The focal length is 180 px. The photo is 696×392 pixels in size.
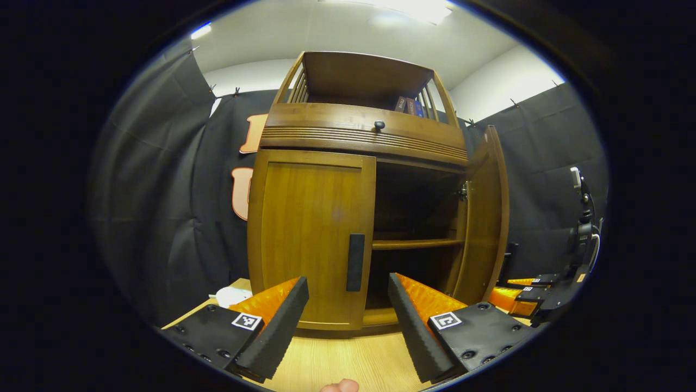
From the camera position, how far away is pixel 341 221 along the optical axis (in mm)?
358

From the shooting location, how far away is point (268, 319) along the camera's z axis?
6.9cm

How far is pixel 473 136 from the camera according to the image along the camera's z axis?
1044 mm

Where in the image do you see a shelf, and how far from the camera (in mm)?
[416, 244], 380 mm

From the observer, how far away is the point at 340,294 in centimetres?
34.7

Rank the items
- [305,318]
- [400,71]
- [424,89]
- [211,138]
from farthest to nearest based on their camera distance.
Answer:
[211,138], [424,89], [400,71], [305,318]

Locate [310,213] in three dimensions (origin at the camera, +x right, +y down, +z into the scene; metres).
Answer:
(-0.075, 0.036, 0.353)

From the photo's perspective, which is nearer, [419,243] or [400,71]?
[419,243]

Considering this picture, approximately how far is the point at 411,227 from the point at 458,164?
0.429m

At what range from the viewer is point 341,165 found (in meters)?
0.362

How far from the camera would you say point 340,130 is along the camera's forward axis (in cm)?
36.9

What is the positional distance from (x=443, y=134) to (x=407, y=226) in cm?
48.1

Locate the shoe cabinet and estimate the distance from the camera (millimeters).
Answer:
(359,135), 371 millimeters

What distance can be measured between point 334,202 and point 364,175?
9.2 cm

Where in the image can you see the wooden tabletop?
[348,359]

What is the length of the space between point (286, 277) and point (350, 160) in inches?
12.93

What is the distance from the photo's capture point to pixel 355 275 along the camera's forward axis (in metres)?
0.321

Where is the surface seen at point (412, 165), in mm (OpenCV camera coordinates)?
(155, -88, 386)

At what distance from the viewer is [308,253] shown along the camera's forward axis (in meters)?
0.346

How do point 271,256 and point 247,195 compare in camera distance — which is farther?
point 247,195
